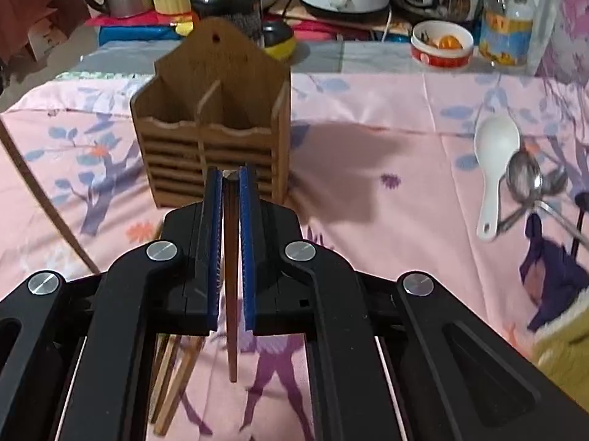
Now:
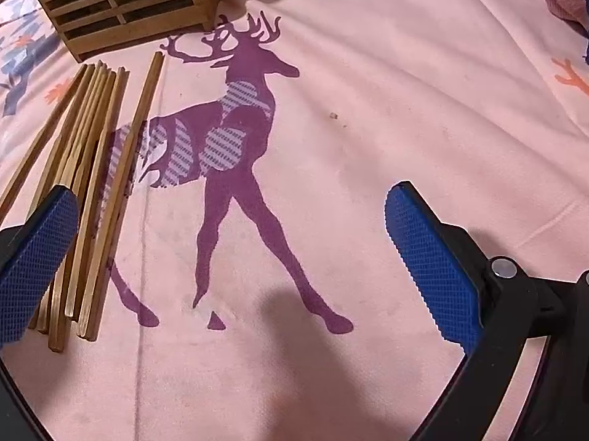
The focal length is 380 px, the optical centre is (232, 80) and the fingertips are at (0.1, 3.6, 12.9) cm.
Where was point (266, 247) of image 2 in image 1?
[290, 406]
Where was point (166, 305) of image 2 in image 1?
[220, 425]
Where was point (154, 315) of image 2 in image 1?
[210, 430]
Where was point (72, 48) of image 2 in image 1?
[156, 197]
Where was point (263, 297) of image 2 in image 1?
[284, 434]
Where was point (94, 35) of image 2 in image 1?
[178, 197]
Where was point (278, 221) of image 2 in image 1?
[300, 393]
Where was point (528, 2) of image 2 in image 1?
[510, 269]
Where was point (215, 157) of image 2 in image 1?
[268, 342]
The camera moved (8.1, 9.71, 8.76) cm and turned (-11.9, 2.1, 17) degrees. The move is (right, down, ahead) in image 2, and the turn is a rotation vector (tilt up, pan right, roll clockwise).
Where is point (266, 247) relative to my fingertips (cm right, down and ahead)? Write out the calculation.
In image 1: (290, 406)
Lens distortion: too large to triangulate
Depth by eye ≈ 15.6 cm
Right of the camera ≈ 1.5 cm
Down from the camera ≈ 7.4 cm
From the fingertips = (right, down, depth) - fingertips = (1.5, 7.4, 15.6) - (0.1, 3.6, 12.9) = (1.4, 3.8, 2.7) cm
Would closing now pinch that exact spot? no
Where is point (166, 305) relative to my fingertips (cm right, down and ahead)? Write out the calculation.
In image 1: (220, 425)
Lens distortion: too large to triangulate
Depth by eye ≈ 14.8 cm
Right of the camera ≈ -3.0 cm
Down from the camera ≈ 10.2 cm
From the fingertips = (right, down, depth) - fingertips = (-3.0, 10.2, 14.8) - (0.1, 3.6, 12.9) = (-3.1, 6.6, 1.9) cm
Would closing now pinch that exact spot? no
